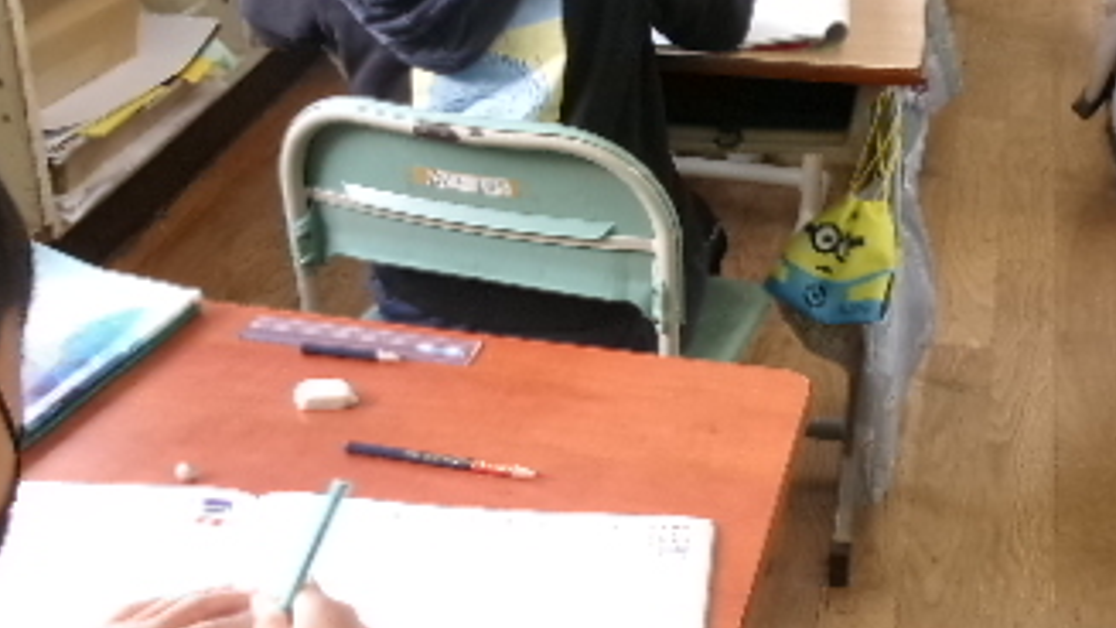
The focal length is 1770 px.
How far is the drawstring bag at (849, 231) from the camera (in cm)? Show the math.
Edges: (896, 95), (786, 309)
Real size: about 22.7 cm
Size in the image = sqrt((896 - 786)^2 + (309 - 95)^2) = 241 px
Distance from the camera = focal length * real size / size in the image = 1770 * 22.7 / 241 = 166.7 cm
